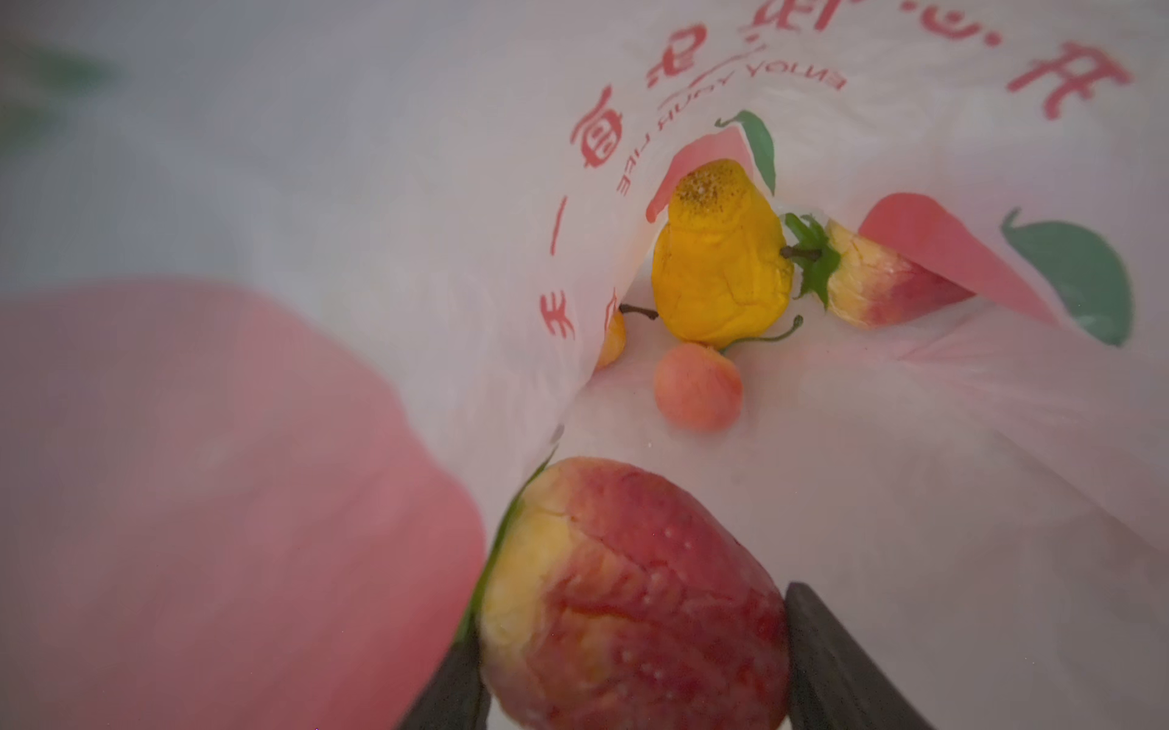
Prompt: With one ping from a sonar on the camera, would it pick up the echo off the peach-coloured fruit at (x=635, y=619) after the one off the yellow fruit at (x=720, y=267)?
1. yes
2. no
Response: 2

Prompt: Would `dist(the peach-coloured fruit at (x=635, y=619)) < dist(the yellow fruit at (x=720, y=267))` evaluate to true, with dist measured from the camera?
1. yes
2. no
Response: 1

